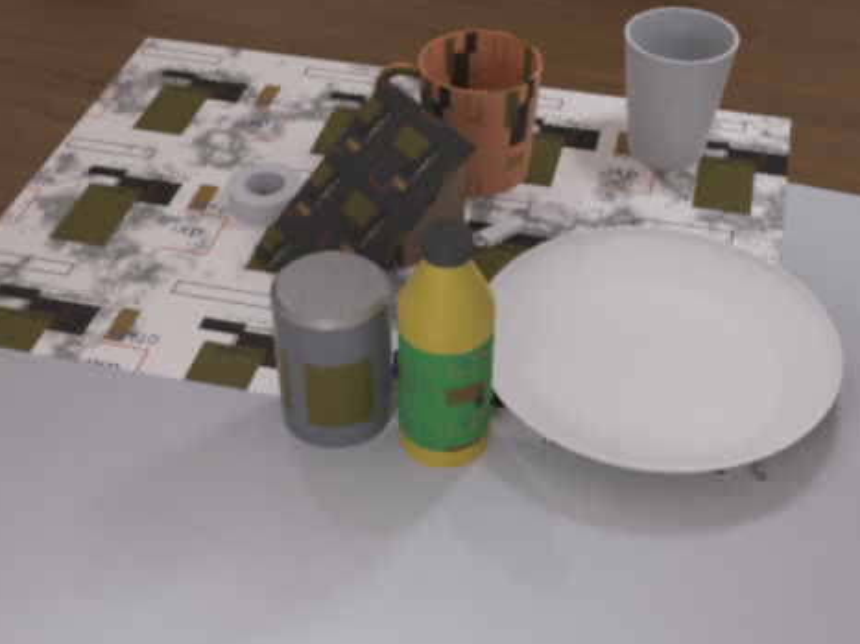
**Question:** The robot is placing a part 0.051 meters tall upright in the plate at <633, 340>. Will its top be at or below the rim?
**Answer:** No

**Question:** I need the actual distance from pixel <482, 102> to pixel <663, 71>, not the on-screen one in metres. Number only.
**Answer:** 0.146

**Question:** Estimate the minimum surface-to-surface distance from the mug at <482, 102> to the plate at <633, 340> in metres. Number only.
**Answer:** 0.101

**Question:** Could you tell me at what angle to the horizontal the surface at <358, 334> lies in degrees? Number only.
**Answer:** 90

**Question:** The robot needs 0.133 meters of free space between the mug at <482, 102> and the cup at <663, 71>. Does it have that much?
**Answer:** No

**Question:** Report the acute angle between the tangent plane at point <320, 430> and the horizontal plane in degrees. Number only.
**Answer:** 90

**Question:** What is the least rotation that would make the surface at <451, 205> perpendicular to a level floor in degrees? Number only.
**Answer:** 0

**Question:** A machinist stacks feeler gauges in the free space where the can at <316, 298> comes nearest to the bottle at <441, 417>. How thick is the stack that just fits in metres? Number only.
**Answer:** 0.007

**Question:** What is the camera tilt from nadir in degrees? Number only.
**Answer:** 49

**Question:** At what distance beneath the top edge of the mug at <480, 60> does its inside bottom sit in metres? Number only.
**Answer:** 0.096

